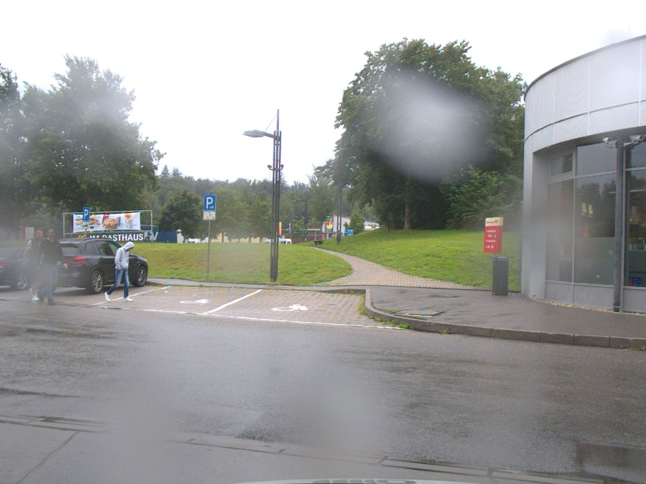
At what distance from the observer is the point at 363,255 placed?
35.2 meters

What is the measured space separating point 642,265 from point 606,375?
7.47 meters

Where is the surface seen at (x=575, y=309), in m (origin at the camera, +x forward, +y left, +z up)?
(13.80, -5.37, -1.36)

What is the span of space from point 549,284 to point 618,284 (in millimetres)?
3060

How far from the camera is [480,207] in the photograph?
133 ft

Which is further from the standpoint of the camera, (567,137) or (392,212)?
(392,212)

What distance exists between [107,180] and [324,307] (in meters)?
38.3

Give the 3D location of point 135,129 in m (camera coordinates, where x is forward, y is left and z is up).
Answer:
(55.24, 15.83, 9.09)

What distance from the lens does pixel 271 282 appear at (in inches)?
902

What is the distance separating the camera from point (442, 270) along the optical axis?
25.9m

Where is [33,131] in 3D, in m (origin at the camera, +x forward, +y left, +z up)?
(52.92, 23.39, 8.54)

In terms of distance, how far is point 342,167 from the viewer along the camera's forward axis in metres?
44.2

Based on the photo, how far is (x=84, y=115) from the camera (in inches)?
2115

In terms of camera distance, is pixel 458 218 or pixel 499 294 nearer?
pixel 499 294

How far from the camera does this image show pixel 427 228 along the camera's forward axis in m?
49.7

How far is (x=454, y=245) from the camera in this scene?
3101 centimetres

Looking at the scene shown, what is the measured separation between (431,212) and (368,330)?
129ft

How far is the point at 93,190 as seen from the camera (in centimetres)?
5313

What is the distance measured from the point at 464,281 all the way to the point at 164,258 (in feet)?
50.4

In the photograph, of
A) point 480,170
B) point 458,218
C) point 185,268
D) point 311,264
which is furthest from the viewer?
point 458,218

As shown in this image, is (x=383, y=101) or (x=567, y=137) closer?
(x=567, y=137)

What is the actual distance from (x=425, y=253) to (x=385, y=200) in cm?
2104

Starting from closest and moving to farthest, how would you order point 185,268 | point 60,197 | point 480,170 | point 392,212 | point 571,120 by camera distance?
point 571,120, point 185,268, point 480,170, point 392,212, point 60,197
